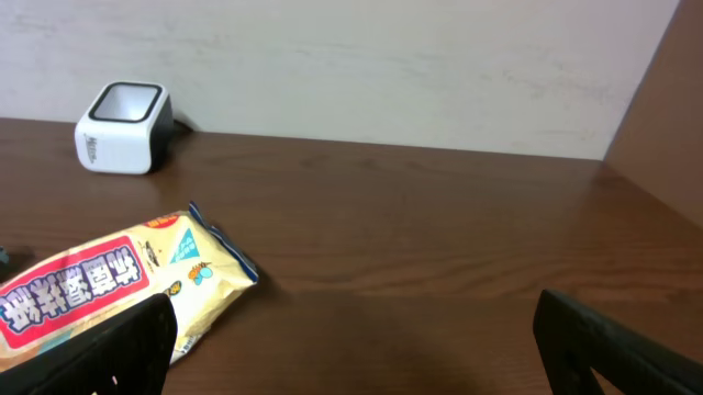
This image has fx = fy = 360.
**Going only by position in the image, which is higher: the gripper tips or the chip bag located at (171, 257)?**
the chip bag located at (171, 257)

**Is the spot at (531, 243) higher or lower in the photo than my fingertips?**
higher

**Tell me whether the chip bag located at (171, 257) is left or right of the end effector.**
left

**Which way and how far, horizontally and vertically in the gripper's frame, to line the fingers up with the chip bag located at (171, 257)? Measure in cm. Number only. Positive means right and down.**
[-13.5, 8.3]

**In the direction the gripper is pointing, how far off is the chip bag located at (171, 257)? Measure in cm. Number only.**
15.3

